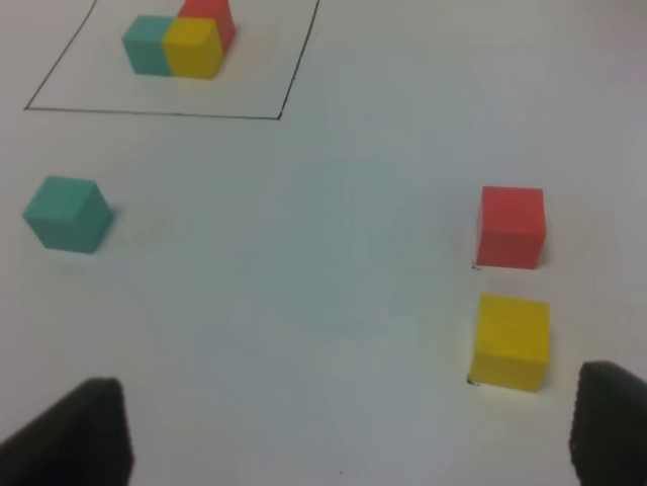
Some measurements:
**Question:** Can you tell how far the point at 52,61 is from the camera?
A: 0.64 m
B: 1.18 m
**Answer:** A

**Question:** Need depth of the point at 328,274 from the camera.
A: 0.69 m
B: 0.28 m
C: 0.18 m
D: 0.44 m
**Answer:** D

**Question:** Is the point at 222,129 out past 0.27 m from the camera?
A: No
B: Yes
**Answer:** B

